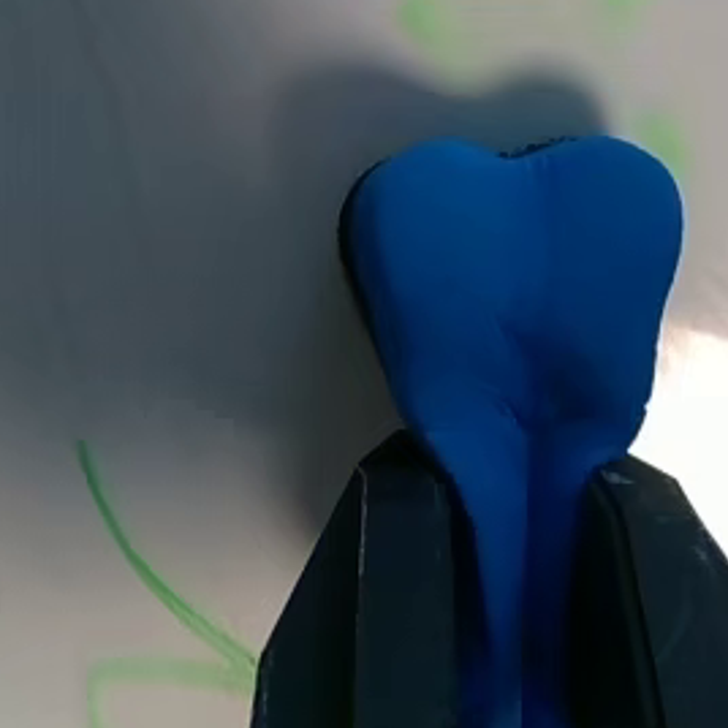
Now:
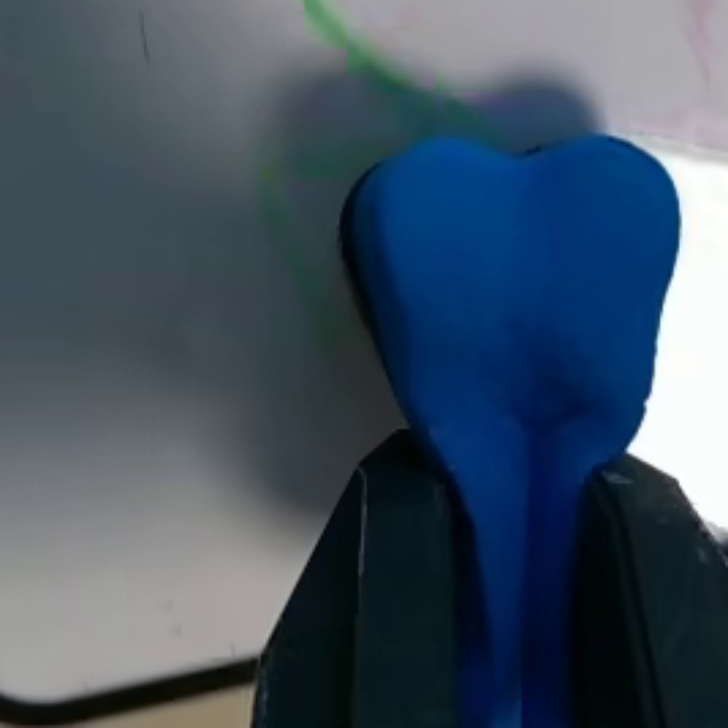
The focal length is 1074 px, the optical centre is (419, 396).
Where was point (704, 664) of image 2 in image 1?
on the gripper
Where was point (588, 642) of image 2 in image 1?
on the gripper
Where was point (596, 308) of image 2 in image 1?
moved
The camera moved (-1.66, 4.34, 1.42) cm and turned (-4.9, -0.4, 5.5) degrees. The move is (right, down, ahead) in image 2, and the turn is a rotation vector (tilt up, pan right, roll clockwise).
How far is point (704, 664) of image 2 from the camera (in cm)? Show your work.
In image 1: it moves with the camera, so can't triangulate
Estimated depth ≈ 8.4 cm
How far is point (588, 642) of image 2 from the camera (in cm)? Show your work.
In image 1: it moves with the camera, so can't triangulate
Estimated depth ≈ 10.1 cm
